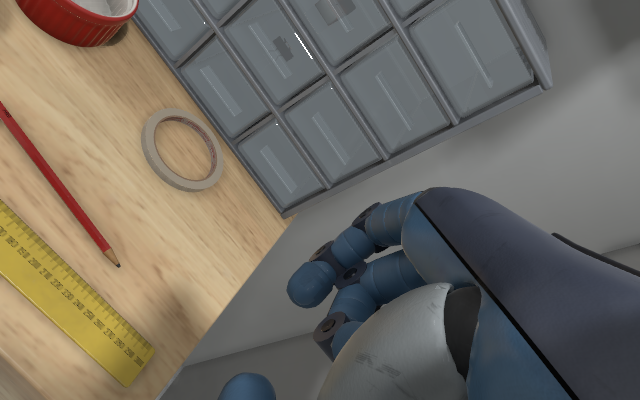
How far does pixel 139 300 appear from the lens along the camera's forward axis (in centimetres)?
35.0

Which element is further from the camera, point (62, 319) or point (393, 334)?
point (62, 319)

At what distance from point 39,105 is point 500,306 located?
381 mm

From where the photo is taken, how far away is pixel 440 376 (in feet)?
0.243

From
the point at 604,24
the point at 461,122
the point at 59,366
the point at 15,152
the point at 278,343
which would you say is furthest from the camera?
the point at 278,343

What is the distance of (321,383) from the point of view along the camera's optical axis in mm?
707

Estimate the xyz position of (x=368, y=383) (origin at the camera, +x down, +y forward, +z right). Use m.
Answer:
(0.033, 0.080, 0.009)

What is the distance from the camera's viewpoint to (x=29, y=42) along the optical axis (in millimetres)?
361

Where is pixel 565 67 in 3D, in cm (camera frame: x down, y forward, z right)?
(-14.3, 48.5, 26.5)

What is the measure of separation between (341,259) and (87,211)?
0.265 m

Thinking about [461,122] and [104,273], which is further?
[461,122]

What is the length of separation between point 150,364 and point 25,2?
30.2 centimetres

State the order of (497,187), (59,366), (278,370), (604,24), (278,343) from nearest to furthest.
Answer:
(59,366) < (604,24) < (497,187) < (278,370) < (278,343)

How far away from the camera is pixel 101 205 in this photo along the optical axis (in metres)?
0.356

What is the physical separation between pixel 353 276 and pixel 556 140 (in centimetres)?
46.9

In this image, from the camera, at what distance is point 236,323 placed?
94.2cm

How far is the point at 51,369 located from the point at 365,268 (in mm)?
249

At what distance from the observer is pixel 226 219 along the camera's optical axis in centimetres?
44.9

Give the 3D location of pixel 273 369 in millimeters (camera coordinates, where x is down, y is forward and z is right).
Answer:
(315, 835, -86)

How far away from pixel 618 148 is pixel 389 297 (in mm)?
488

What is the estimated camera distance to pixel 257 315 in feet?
2.959

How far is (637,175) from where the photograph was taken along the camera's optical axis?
1.684 ft
